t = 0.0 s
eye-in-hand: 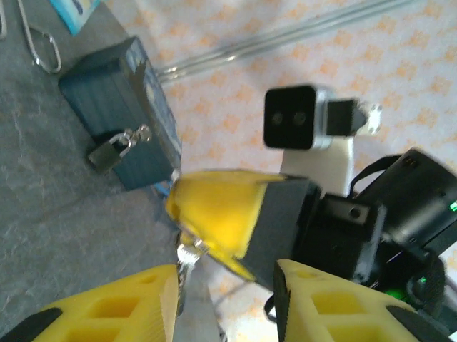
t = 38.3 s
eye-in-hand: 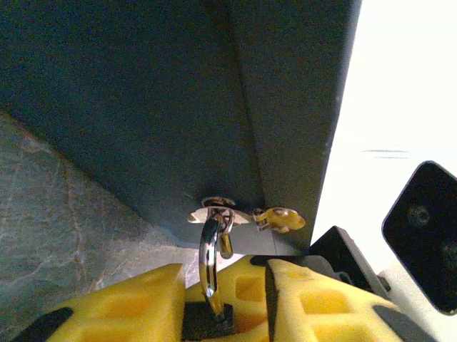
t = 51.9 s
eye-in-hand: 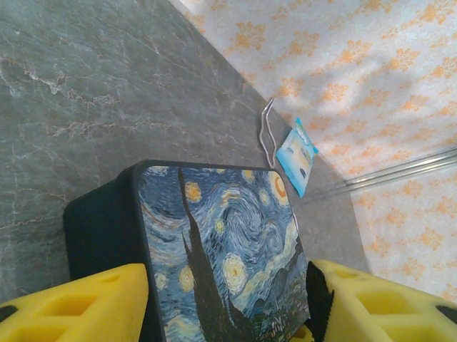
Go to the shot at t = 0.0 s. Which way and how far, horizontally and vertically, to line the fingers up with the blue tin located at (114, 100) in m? Left: 0.127 m / up: 0.009 m
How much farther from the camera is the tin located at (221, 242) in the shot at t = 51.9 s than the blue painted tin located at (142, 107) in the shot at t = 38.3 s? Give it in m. 0.108 m
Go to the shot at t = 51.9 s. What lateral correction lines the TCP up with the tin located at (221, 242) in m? Left: 0.004 m
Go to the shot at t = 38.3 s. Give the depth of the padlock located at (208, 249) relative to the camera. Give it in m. 0.084 m
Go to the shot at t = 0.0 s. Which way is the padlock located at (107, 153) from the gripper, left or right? Left
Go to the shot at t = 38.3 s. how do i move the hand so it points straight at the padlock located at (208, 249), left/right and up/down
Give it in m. Left: 0.006 m / up: 0.015 m
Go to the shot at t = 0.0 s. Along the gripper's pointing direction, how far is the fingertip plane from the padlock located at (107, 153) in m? 0.226 m
